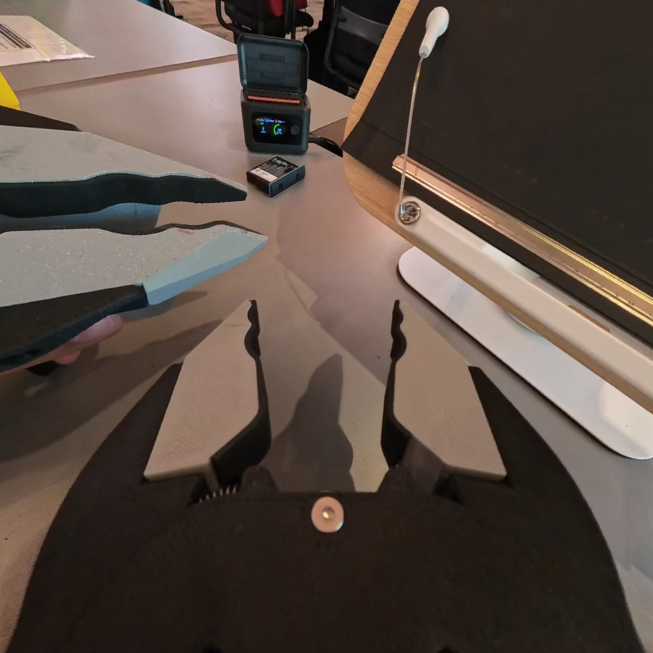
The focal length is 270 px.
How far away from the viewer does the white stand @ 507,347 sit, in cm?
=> 21.6
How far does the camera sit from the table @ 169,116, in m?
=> 0.352
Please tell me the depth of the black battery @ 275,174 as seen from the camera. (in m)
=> 0.291
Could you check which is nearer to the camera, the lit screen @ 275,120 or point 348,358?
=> point 348,358
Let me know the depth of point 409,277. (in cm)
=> 24.4
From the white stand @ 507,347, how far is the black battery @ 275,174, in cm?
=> 27.5
